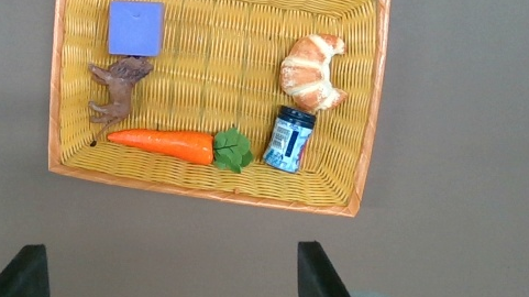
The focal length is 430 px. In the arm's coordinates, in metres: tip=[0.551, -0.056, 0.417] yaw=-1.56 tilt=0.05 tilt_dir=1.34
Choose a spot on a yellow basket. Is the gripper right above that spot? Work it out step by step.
Yellow basket: pixel (63, 72)
Spot straight below the gripper: (205, 106)
Gap right in the image ≈ -0.169 m
Gap up in the image ≈ 0.051 m
Image right, in the arm's axes = (cos(yaw), sin(yaw)) = (cos(-1.56), sin(-1.56)) = (0.011, -1.000)
Image up, in the arm's axes = (-sin(yaw), cos(yaw)) = (1.000, 0.011)
Move = gap right × image right + gap up × image up = -0.169 × (0.011, -1.000) + 0.051 × (1.000, 0.011) = (0.049, 0.170) m
Goal = tip + move = (0.551, -0.056) + (0.049, 0.170) = (0.600, 0.114) m
Distance to move = √(0.049² + 0.170²) = 0.177 m
Lined up (within 0.02 m)? 0.177 ≥ 0.02, so no
